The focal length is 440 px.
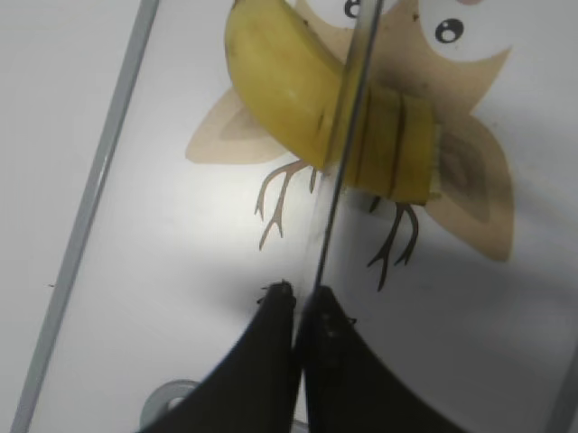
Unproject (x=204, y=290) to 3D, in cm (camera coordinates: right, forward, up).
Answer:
(-3.7, 18.5, -3.6)

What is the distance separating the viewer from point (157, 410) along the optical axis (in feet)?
0.625

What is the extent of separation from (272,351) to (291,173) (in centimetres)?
10.2

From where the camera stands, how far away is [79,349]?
0.192 metres

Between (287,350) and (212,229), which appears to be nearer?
(287,350)

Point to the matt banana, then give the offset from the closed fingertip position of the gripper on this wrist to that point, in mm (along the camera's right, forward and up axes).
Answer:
(307, 108), offset (3, 27, 64)

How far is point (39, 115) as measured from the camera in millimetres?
188

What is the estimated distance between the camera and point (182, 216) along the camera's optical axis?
0.603 ft

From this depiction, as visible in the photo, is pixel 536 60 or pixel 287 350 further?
pixel 536 60

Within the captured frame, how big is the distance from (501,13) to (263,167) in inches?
4.19

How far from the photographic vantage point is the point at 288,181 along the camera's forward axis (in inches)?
7.02

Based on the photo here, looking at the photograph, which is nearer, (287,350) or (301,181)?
(287,350)

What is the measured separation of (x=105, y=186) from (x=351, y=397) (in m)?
0.150

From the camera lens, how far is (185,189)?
0.183 metres

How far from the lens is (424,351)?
0.589 ft

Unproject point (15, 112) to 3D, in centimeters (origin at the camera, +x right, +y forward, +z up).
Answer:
(-11.7, 18.9, 3.9)

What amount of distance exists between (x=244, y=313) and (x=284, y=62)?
0.333 ft

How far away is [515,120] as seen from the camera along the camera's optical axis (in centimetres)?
16.9
